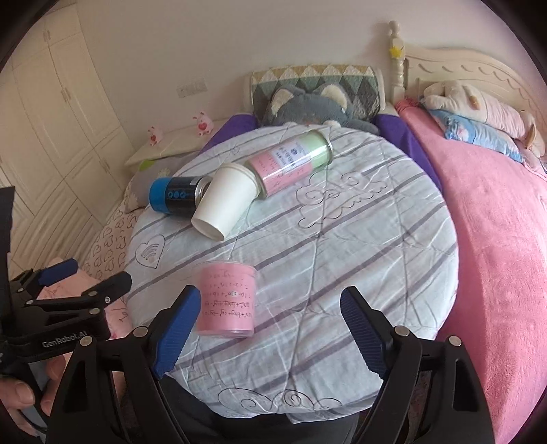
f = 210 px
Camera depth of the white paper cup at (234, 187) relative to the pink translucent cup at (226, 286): farther.
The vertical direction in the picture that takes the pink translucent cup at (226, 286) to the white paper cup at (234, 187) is up.
